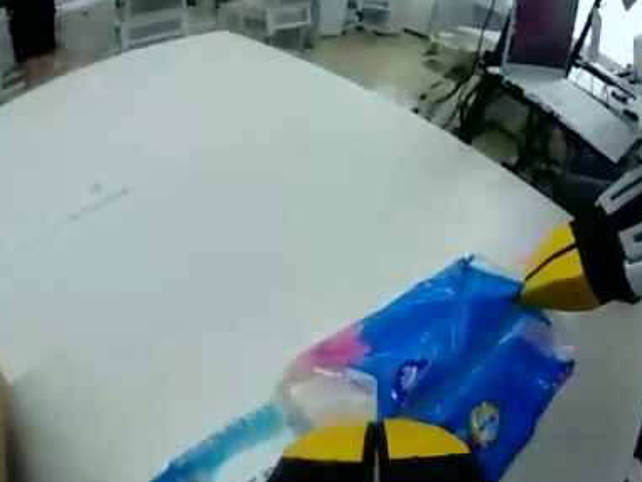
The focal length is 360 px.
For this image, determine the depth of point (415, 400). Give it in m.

~0.115 m

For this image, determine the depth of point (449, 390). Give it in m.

~0.118 m

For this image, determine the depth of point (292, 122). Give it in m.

~0.490 m

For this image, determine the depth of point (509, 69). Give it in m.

~0.489 m

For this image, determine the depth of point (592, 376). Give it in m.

~0.242 m

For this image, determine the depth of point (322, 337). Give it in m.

~0.261 m

